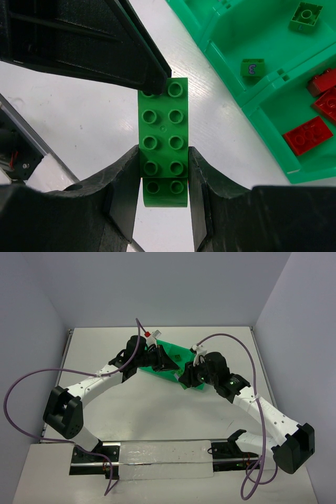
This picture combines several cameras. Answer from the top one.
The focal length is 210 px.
**For this frame, decide whether the end effector is aligned with the long green lego near [163, 118] to within 0.57 in. Return a boolean.**
False

